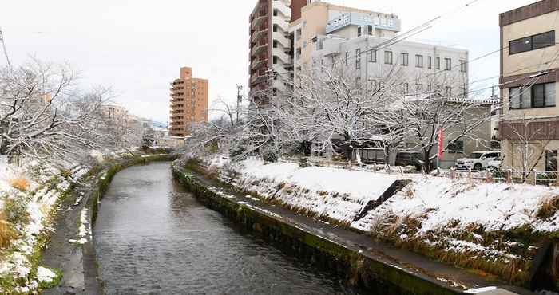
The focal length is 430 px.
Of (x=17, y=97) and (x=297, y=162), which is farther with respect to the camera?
(x=297, y=162)

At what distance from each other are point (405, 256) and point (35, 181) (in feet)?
46.5

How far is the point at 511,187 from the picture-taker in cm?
948

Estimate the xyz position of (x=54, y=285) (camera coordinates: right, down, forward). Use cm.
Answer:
(-392, 242, 755)

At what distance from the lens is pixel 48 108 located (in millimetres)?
19000

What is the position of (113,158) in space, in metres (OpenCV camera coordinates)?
(-19.07, 1.24, 49.78)

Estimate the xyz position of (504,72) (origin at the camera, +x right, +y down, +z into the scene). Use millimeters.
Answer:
(10368, -3481, 19953)

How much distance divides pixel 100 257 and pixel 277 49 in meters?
40.2

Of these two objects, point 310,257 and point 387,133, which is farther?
point 387,133

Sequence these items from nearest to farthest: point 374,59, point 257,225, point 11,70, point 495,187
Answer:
point 495,187 < point 257,225 < point 11,70 < point 374,59

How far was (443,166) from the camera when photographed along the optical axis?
2741 centimetres

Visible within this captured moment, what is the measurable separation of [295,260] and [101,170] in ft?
93.3

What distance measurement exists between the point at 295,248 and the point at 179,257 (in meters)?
3.33

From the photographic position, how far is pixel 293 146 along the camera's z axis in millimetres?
28047

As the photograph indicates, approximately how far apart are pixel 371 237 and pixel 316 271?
1.71 metres

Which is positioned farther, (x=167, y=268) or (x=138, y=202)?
(x=138, y=202)

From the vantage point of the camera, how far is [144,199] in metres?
25.0

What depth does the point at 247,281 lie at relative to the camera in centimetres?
1025

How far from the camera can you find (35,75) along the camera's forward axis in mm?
18328

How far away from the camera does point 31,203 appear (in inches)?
505

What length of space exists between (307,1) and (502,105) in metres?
32.7

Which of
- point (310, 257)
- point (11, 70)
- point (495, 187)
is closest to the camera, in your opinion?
point (495, 187)

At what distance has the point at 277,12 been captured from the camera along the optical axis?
5072 cm
